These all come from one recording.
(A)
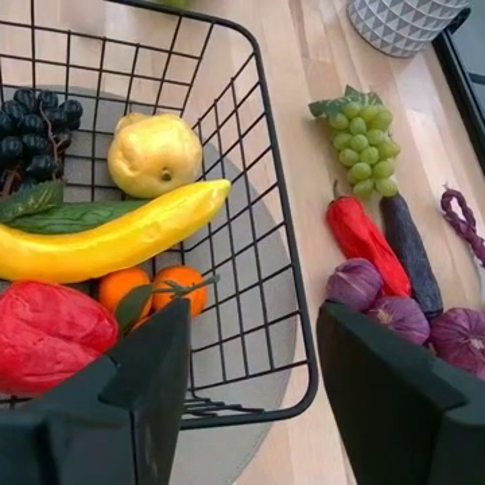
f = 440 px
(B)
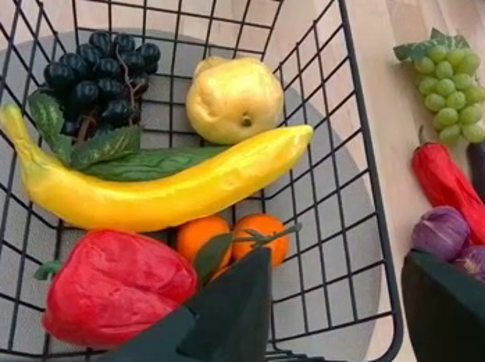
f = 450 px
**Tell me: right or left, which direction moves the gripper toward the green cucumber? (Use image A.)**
left

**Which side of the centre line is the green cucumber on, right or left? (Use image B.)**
left

